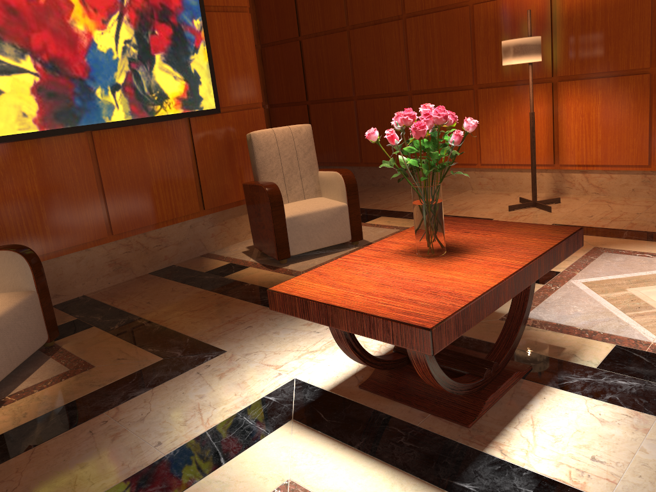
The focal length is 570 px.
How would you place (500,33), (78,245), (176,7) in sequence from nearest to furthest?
(78,245) → (176,7) → (500,33)

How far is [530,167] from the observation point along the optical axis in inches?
217

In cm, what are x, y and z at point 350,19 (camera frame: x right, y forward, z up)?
(25, 655, 235)

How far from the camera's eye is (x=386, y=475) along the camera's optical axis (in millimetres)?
1835

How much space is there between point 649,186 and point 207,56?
3.86 meters

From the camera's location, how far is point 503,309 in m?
2.99

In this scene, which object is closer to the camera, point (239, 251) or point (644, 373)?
point (644, 373)

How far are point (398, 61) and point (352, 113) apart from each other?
2.97 feet

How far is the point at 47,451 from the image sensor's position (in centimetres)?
219

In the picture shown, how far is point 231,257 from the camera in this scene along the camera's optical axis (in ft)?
15.0

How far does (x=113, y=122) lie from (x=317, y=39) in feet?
11.9

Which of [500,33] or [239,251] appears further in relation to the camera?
[500,33]

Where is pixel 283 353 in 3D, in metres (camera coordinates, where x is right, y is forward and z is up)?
(-0.22, 2.77, -0.64)

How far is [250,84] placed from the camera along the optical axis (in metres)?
4.90

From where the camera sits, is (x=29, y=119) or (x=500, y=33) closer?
(x=29, y=119)

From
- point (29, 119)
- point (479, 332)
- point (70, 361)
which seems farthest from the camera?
point (29, 119)

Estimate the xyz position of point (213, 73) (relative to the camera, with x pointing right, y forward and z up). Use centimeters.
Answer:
(-91, 454, 120)

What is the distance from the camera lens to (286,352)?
2.78 metres

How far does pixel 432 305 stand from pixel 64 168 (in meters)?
3.01

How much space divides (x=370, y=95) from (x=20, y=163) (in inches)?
159

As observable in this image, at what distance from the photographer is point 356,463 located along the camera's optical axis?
6.25 ft

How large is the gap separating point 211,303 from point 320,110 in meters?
4.17

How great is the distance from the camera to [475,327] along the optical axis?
2.82 m
